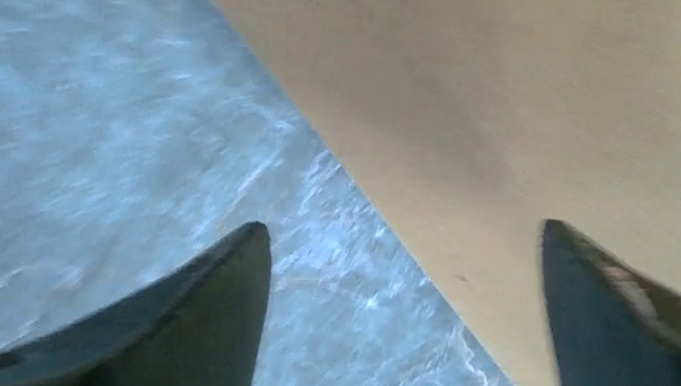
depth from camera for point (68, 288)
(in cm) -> 27.2
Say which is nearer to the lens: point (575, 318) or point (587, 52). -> point (575, 318)
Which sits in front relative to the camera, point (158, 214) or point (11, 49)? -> point (11, 49)
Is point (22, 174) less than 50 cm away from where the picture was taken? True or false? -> True
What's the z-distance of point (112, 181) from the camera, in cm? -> 23.5
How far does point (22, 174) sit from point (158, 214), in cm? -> 4.7
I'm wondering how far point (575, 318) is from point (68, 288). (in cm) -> 21.2
